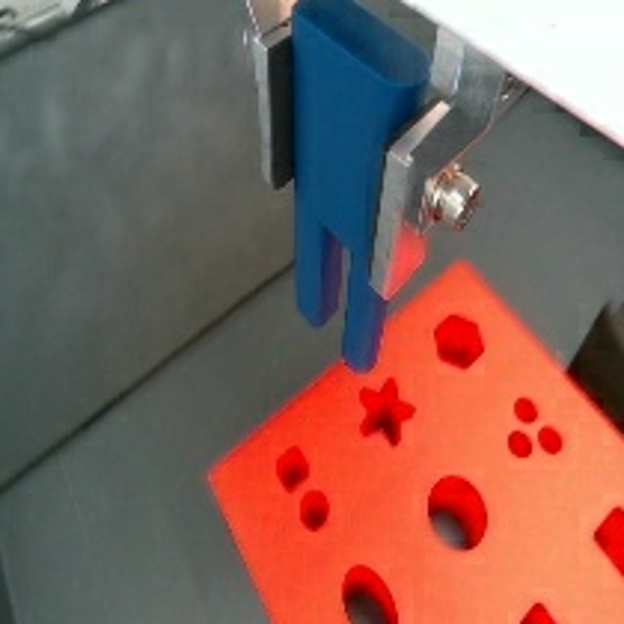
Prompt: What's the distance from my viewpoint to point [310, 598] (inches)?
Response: 10.5

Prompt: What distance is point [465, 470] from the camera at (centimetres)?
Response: 29.6

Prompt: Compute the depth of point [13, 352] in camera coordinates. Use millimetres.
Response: 351

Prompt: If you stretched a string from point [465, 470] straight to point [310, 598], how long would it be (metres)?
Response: 0.113

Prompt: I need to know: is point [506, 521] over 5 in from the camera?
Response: Yes

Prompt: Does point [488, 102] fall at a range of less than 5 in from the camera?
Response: Yes

